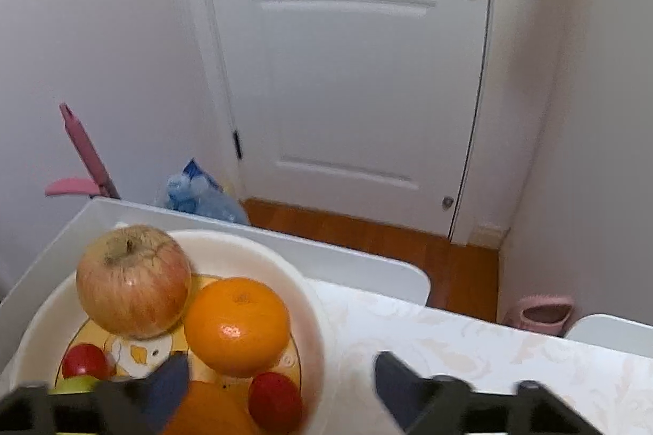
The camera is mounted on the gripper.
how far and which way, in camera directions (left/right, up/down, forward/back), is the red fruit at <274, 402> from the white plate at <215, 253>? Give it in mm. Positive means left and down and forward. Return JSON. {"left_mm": -41, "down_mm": 76, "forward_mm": -81}
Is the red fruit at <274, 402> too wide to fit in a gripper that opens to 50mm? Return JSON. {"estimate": false}
